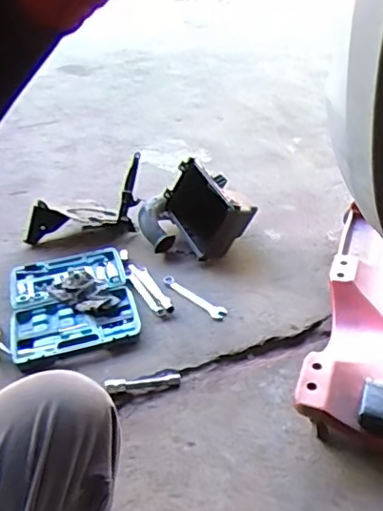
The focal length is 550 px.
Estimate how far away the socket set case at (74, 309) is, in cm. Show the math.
Edges: (7, 344), (137, 305)
Physical span parallel to the image plane ≈ 32.9 cm
Apparent span = √((137 - 7)² + (344 - 305)²) = 136 px
Distance from the camera = focal length · physical span / apparent span = 550 · 32.9 / 136 = 133.1 cm
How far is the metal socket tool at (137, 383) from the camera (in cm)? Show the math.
Edges: (104, 388), (180, 380)
Physical span parallel to the image plane ≈ 15.8 cm
Apparent span = √((180 - 104)² + (388 - 380)²) = 76 px
Distance from the camera = focal length · physical span / apparent span = 550 · 15.8 / 76 = 114.3 cm
